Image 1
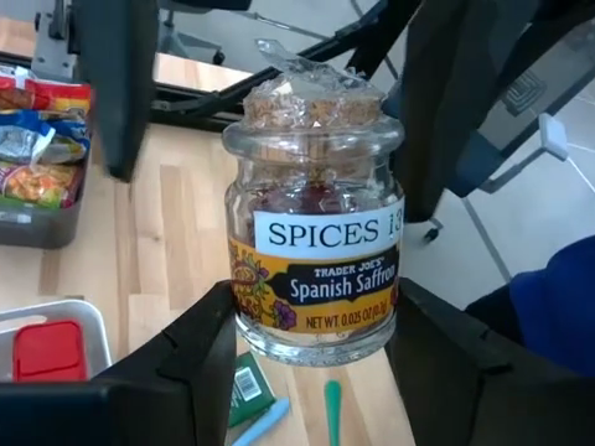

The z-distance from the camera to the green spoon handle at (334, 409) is 45.2 centimetres.
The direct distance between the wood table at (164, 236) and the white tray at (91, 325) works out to 17.9 centimetres.
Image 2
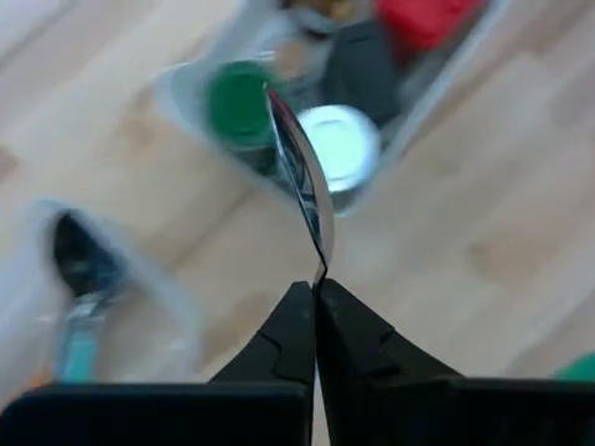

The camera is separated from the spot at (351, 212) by 31.9 centimetres.
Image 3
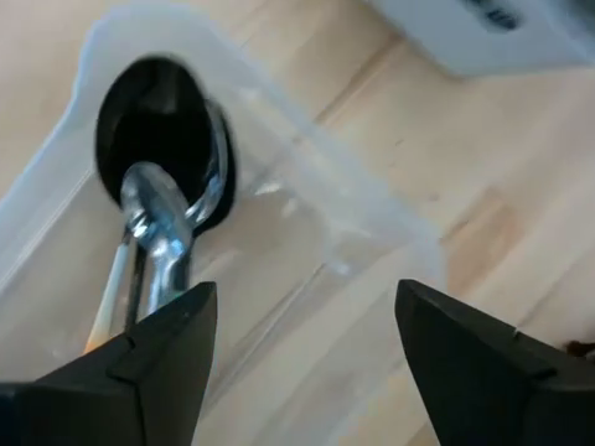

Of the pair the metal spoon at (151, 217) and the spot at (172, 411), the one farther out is the metal spoon at (151, 217).
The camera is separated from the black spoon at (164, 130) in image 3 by 14.3 centimetres.
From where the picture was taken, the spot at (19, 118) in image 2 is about 30.5 centimetres away.
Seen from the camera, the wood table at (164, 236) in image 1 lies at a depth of 48.5 centimetres.
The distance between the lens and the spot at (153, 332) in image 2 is 30.6 centimetres.
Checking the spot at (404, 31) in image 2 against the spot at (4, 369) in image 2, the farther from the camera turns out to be the spot at (4, 369) in image 2.
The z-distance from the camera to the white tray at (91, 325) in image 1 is 32.0 centimetres.
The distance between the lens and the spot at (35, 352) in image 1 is 28.1 centimetres.
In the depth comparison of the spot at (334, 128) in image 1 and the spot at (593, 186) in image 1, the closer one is the spot at (334, 128) in image 1.
